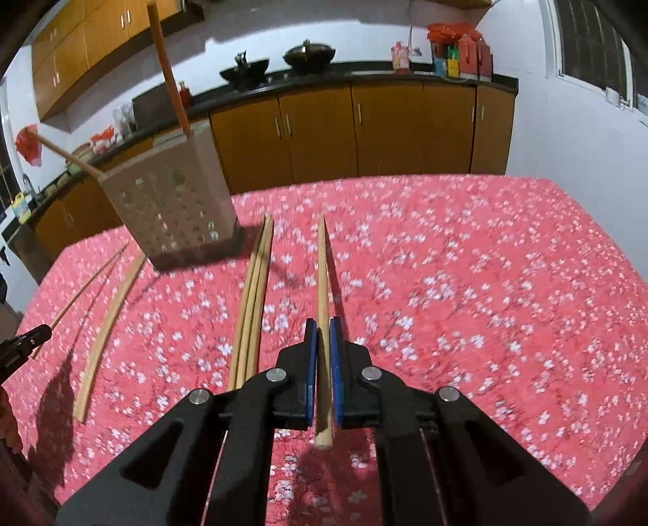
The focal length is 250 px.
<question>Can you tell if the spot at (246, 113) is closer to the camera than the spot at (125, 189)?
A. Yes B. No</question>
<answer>B</answer>
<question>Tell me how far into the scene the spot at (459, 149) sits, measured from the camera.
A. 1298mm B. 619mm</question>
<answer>A</answer>
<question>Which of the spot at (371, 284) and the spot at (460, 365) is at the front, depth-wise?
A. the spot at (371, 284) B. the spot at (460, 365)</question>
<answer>B</answer>
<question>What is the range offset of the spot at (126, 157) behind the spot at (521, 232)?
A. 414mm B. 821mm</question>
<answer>B</answer>
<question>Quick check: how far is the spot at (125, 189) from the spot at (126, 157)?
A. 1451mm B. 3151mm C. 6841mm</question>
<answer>A</answer>
